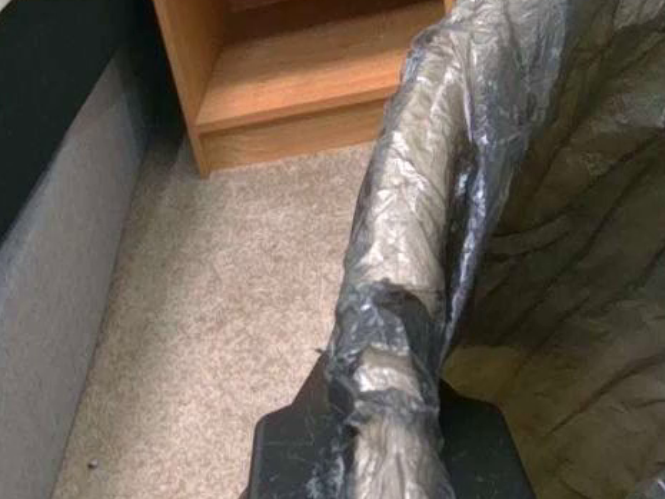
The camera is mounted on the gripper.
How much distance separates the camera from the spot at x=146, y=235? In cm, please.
94.7

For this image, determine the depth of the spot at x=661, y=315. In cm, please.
20.6

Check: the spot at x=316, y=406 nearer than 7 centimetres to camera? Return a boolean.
False

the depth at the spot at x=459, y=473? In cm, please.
11.2

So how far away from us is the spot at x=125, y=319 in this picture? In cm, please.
84.1

